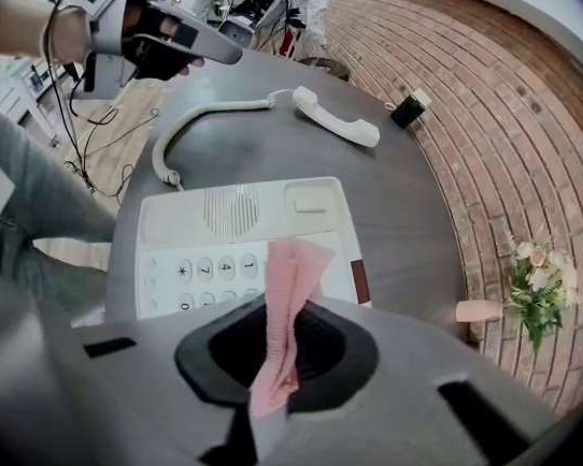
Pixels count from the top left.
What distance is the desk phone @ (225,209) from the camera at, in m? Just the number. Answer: 0.138
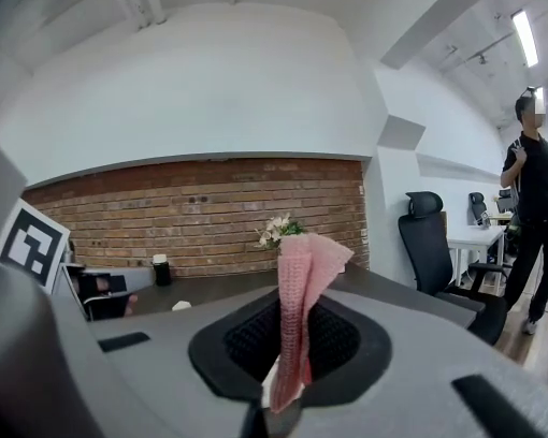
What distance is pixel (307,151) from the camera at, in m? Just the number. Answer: 0.853
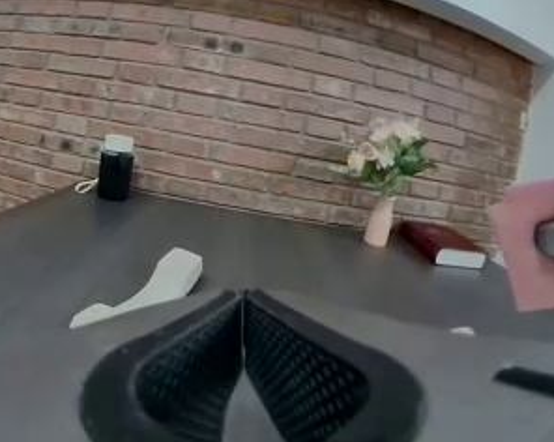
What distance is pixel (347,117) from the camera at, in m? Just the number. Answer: 0.749
